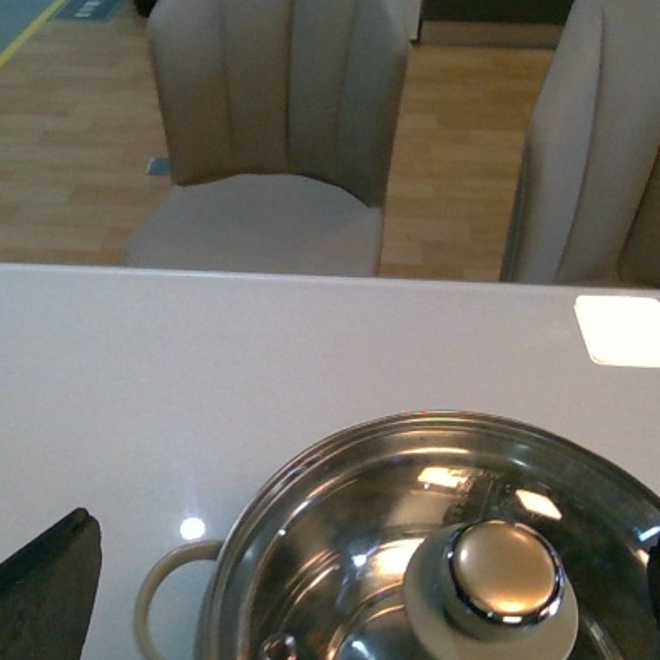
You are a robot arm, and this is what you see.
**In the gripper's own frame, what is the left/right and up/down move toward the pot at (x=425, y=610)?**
right: 3.6 centimeters; down: 13.4 centimeters

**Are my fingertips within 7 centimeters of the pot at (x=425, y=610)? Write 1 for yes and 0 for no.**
0

